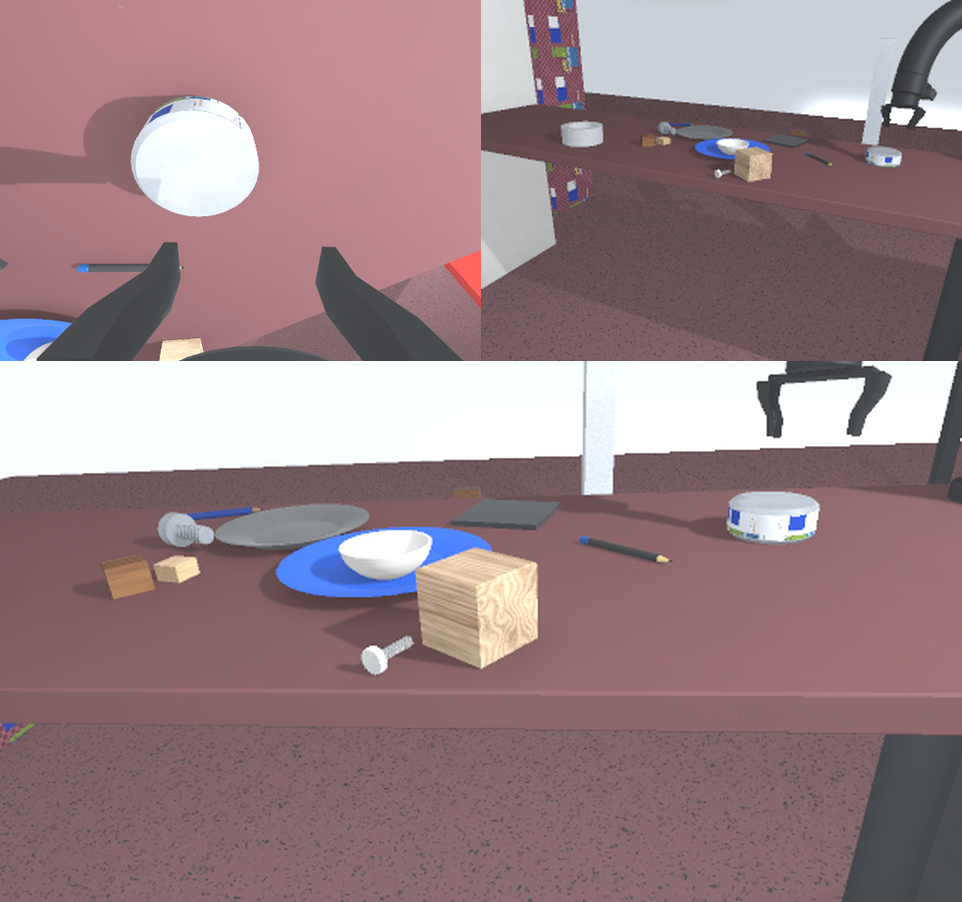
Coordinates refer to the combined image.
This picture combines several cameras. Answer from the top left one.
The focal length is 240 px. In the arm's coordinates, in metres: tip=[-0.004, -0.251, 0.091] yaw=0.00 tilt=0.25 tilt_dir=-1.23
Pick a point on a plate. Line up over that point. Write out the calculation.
Plate: pixel (26, 336)
Where the gripper would land: (239, 180)
Gap right in the picture ~ -0.295 m
Gap up in the picture ~ -0.287 m
Picture right, in the arm's axes = (cos(yaw), sin(yaw)) = (cos(0.00), sin(0.00)) = (1.000, 0.000)
Picture up, in the arm's axes = (-sin(yaw), cos(yaw)) = (0.000, 1.000)
Move = gap right * picture right + gap up * picture up = -0.295 * (1.000, 0.000) + (-0.287) * (0.000, 1.000) = (-0.295, -0.287) m
Target = tip + move = (-0.004, -0.251) + (-0.295, -0.287) = (-0.299, -0.538) m
Length of the move = sqrt((-0.295)**2 + (-0.287)**2) = 0.412 m
Lined up already (within 0.02 m)? 0.412 >= 0.02, so no
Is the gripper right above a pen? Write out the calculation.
Pen: pixel (112, 268)
Where the gripper would land: (239, 180)
Gap right in the picture ~ -0.132 m
Gap up in the picture ~ -0.133 m
Picture right, in the arm's axes = (cos(yaw), sin(yaw)) = (cos(0.00), sin(0.00)) = (1.000, 0.000)
Picture up, in the arm's axes = (-sin(yaw), cos(yaw)) = (0.000, 1.000)
Move = gap right * picture right + gap up * picture up = -0.132 * (1.000, 0.000) + (-0.133) * (0.000, 1.000) = (-0.132, -0.133) m
Target = tip + move = (-0.004, -0.251) + (-0.132, -0.133) = (-0.136, -0.384) m
Length of the move = sqrt((-0.132)**2 + (-0.133)**2) = 0.187 m
Lined up (within 0.02 m)? 0.187 >= 0.02, so no
